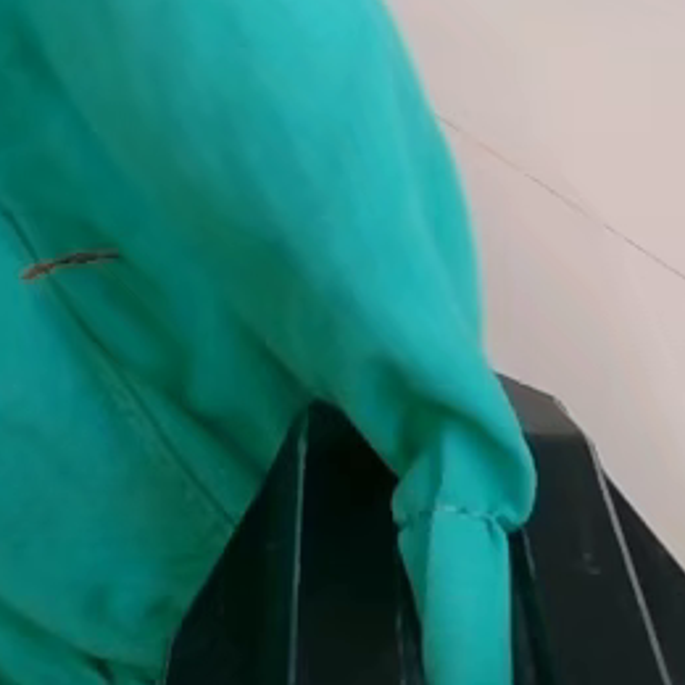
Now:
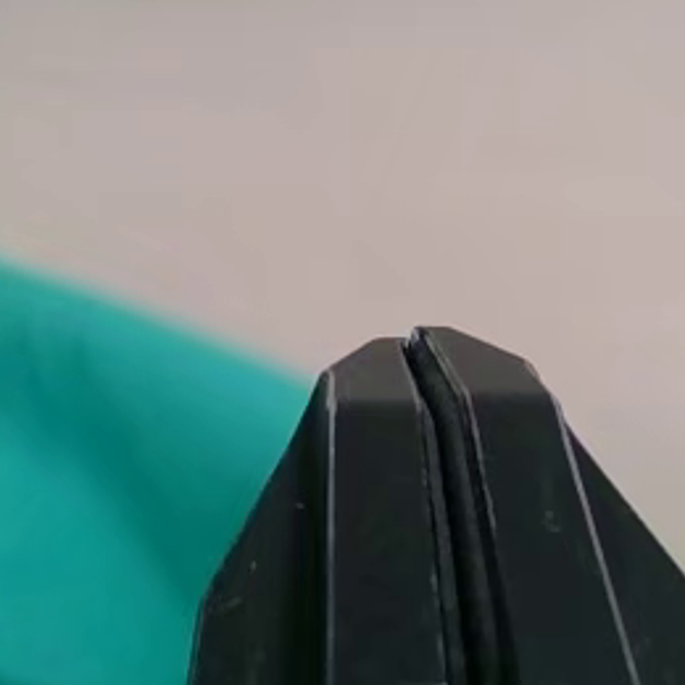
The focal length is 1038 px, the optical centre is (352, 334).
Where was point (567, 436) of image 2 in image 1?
on the gripper
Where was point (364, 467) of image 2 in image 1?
on the gripper
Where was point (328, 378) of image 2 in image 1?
on the gripper
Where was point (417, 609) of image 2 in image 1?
on the gripper
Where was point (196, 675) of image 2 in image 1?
on the gripper
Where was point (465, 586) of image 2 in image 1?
on the gripper
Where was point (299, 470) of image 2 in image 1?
on the gripper
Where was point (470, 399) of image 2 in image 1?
on the gripper
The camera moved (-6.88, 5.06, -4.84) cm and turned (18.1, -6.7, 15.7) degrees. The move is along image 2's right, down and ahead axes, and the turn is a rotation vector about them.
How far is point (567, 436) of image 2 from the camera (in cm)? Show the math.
Match in image 1: it moves with the camera, so can't triangulate
Estimated depth ≈ 7.3 cm
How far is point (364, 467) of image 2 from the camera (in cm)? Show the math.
Match in image 1: it moves with the camera, so can't triangulate
Estimated depth ≈ 6.9 cm
